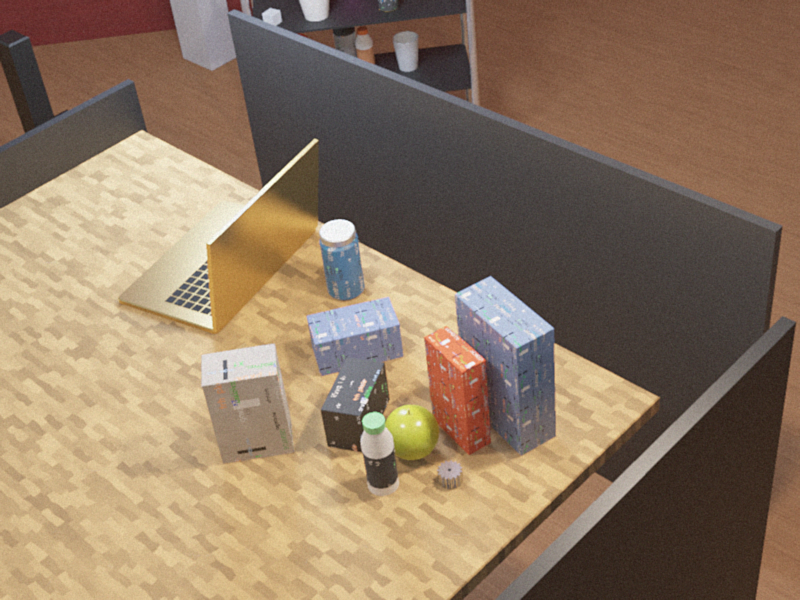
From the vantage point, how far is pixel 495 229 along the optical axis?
2387 mm

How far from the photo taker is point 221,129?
12.452 feet

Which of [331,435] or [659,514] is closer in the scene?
[659,514]

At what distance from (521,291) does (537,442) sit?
69.0 cm

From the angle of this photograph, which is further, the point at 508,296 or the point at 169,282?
the point at 169,282

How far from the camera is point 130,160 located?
8.186 ft

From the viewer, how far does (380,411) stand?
1853 mm

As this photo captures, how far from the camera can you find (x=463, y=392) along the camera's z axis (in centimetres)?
170.7

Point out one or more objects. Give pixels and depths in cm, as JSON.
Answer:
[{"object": "gear", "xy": [450, 475], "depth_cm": 173.3}]

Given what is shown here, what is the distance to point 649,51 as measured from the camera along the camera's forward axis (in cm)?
391.1

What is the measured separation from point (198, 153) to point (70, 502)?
2050mm

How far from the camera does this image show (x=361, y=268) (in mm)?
2069

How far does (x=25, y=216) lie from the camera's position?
237.6 cm

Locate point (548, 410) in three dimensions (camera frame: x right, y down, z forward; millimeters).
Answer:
(212, 158, 1756)

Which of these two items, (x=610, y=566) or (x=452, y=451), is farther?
(x=452, y=451)

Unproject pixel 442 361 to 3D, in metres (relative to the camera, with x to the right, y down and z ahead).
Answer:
(0.060, 0.086, 1.725)

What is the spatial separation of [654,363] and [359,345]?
2.068 ft

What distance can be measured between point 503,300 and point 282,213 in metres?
0.528
